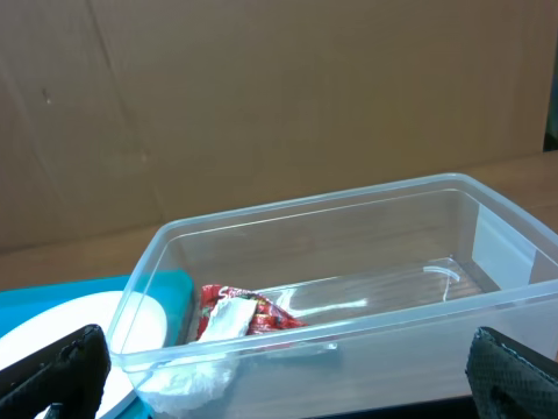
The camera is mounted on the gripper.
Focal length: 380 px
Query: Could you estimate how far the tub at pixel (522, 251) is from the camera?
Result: about 298 millimetres
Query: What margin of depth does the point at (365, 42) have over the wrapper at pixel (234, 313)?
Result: about 219 millimetres
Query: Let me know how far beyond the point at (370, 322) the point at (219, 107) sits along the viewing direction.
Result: about 343 millimetres
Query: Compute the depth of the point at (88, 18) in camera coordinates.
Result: about 508 millimetres
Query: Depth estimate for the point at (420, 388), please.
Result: about 262 millimetres
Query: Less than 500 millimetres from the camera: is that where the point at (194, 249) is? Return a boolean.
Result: true
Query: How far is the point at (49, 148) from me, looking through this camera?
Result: about 575 millimetres
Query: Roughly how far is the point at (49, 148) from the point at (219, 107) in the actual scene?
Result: about 265 millimetres
